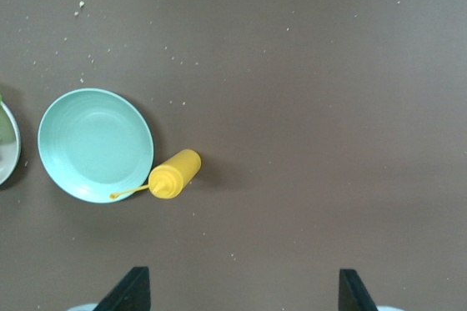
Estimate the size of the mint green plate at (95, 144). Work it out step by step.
Real span ≈ 19.3 cm
Edges: (53, 103), (136, 186)
Apparent span = √((136 − 53)² + (186 − 103)²) = 117 px
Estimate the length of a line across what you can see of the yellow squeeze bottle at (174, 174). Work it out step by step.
Real span ≈ 4.3 cm
Edges: (166, 161), (183, 187)
Apparent span = √((183 − 166)² + (187 − 161)²) = 31 px
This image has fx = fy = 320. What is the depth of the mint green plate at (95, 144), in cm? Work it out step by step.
Distance from the camera = focal length × real span ÷ apparent span = 320 × 19.3 ÷ 117 = 52.8 cm
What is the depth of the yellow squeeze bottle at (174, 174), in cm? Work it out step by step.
Distance from the camera = focal length × real span ÷ apparent span = 320 × 4.3 ÷ 31 = 44.4 cm
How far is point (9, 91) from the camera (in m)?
0.556
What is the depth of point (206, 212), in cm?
59.7
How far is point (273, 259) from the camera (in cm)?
61.7
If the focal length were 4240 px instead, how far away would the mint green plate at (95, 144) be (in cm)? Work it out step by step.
Distance from the camera = focal length × real span ÷ apparent span = 4240 × 19.3 ÷ 117 = 699.4 cm
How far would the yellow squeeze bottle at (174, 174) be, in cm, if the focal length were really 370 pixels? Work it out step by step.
Distance from the camera = focal length × real span ÷ apparent span = 370 × 4.3 ÷ 31 = 51.3 cm
